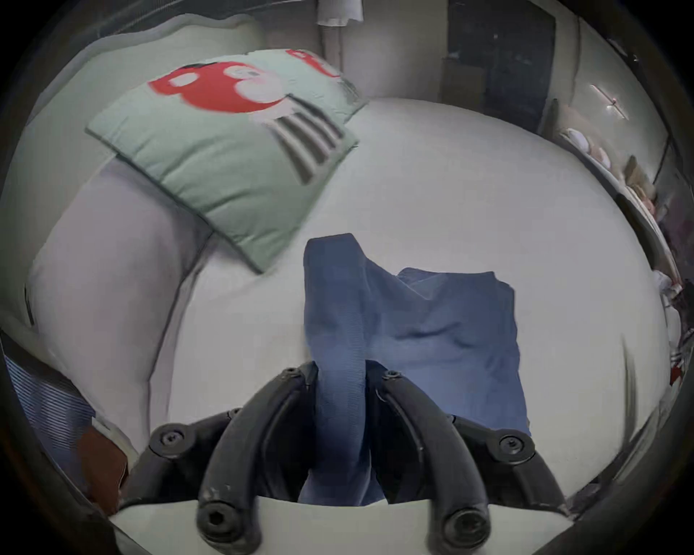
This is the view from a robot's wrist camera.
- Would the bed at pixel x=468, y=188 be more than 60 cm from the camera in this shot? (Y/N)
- N
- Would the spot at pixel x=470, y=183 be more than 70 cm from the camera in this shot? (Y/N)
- N
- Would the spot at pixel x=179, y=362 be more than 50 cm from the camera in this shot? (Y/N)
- N
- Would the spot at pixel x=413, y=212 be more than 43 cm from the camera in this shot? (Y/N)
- N
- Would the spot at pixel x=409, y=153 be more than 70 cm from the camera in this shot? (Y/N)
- N
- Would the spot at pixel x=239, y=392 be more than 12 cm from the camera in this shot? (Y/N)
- Y
